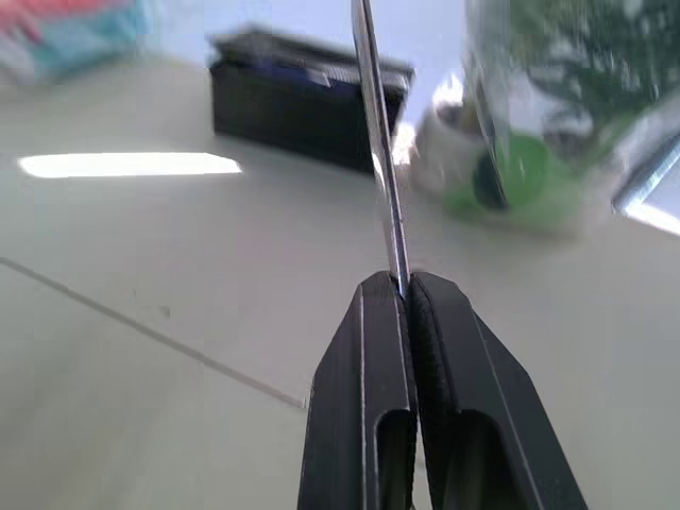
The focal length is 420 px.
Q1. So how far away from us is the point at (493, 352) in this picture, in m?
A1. About 0.066 metres.

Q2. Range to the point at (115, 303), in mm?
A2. About 274 millimetres.

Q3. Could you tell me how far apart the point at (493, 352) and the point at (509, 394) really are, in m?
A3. About 0.007 metres.

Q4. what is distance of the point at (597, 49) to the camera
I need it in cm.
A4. About 28.3 centimetres.

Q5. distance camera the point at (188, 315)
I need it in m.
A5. About 0.278 metres.

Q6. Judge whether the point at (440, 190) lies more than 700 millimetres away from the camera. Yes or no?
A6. No.

